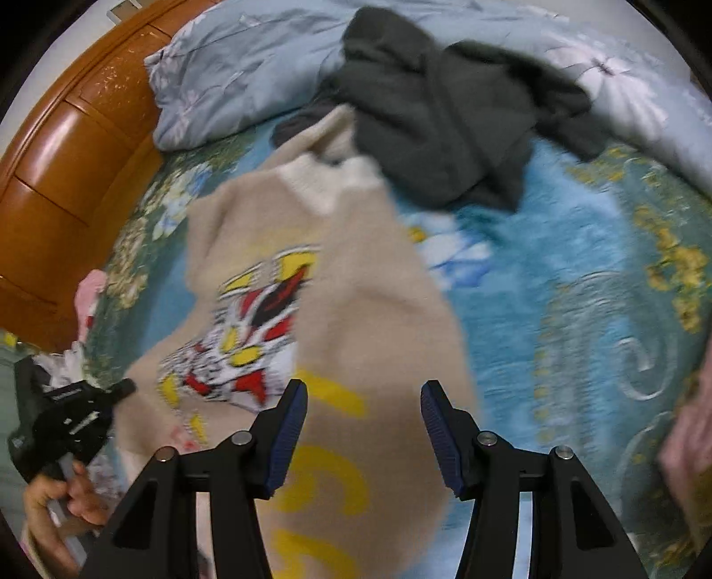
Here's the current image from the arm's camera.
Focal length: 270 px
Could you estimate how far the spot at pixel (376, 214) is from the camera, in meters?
0.240 m
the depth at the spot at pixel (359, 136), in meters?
0.276 m
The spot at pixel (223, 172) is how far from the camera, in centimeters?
43.1 cm
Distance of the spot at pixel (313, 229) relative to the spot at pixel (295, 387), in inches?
7.7 in
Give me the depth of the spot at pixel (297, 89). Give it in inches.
14.6 in
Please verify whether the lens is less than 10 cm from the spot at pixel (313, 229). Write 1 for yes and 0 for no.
0
